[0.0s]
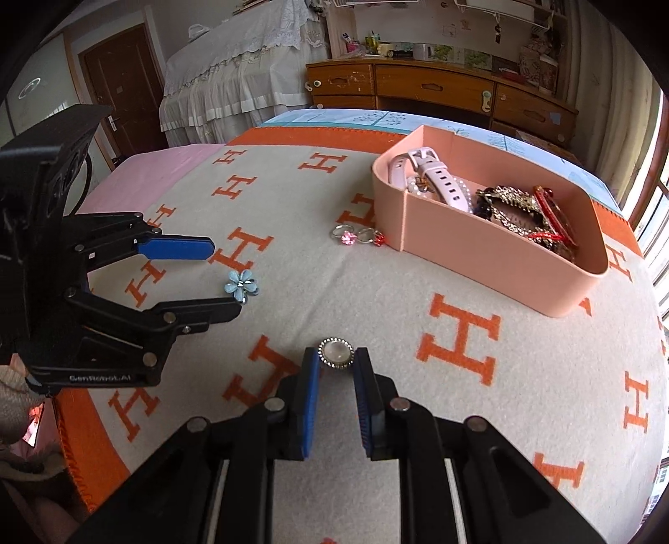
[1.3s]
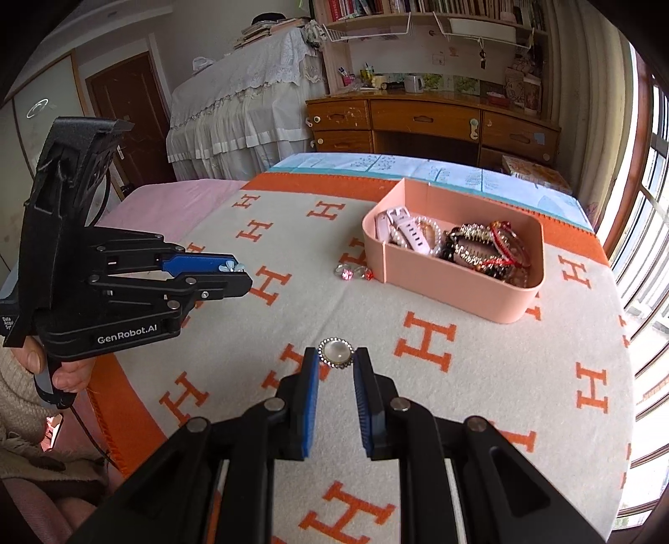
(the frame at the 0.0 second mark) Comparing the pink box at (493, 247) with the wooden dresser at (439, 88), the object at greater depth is the wooden dresser.
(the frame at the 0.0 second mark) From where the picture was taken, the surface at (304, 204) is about 22.0 cm away.
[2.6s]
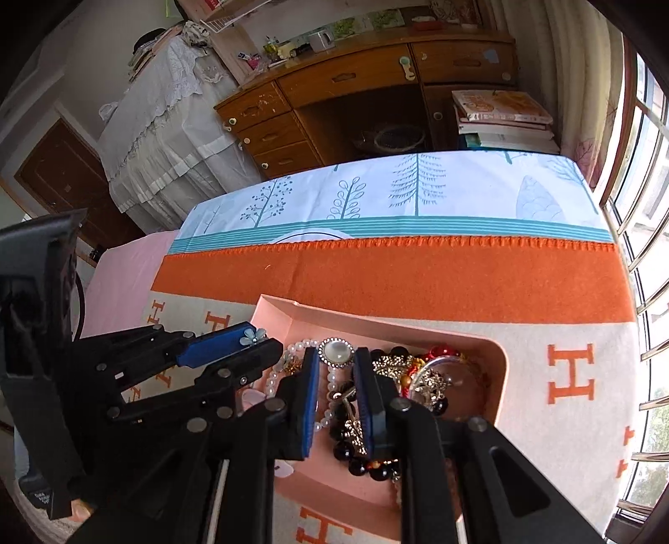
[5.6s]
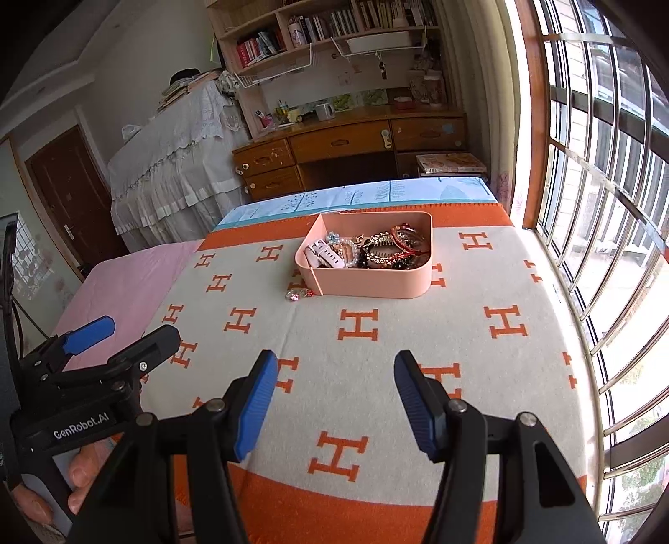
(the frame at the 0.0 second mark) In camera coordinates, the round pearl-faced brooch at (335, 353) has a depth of 12.8 cm.
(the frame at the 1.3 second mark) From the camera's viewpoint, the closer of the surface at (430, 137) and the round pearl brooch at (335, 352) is the round pearl brooch at (335, 352).
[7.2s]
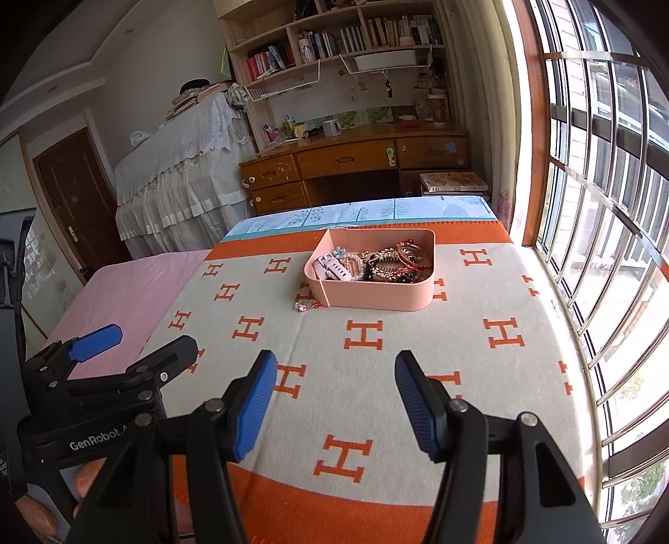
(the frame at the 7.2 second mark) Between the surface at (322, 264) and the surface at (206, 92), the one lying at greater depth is the surface at (206, 92).
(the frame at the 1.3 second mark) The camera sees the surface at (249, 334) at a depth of 22.9 cm.
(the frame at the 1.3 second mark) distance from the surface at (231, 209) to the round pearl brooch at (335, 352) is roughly 38.6 cm
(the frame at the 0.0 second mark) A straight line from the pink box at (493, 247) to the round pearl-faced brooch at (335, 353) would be 10.4 cm long.
